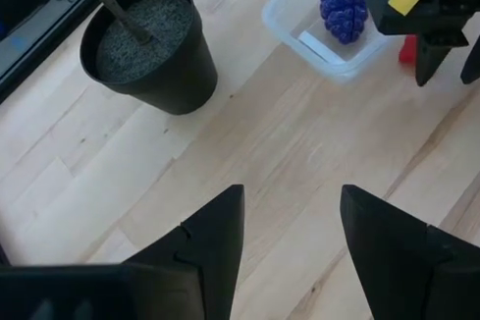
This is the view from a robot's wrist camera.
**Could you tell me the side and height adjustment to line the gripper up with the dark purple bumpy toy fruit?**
The offset is 64 millimetres right and 79 millimetres up.

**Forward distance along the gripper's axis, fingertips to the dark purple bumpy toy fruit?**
It's 237 millimetres.

